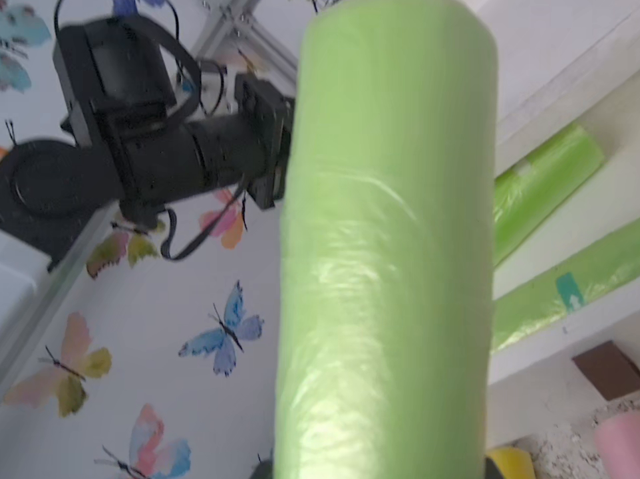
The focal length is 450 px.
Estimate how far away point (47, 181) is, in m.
0.271
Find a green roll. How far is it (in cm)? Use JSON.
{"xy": [388, 200], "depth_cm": 8.4}
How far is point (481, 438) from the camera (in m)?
0.084
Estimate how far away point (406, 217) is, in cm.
8.3
